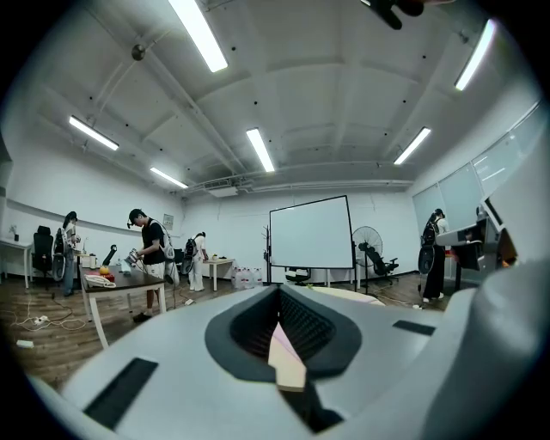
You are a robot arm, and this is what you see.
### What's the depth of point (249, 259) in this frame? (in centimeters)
~381.3cm

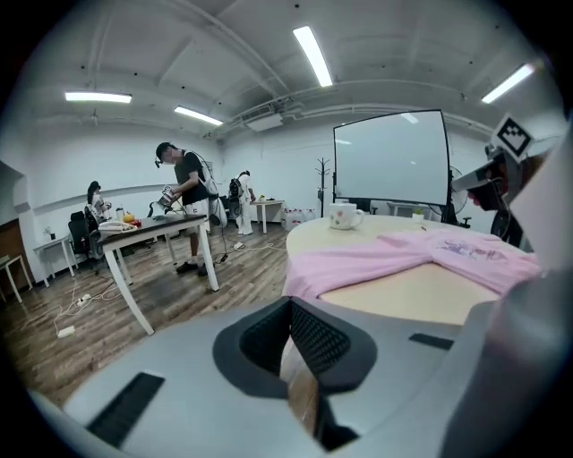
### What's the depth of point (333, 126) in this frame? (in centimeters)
~272.0cm

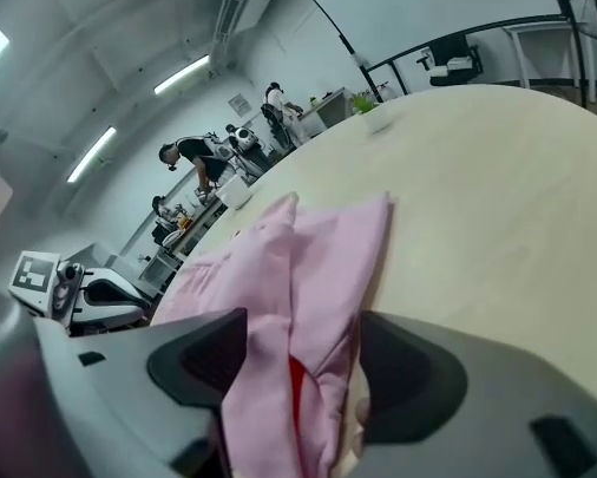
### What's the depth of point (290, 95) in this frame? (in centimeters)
~349.9cm

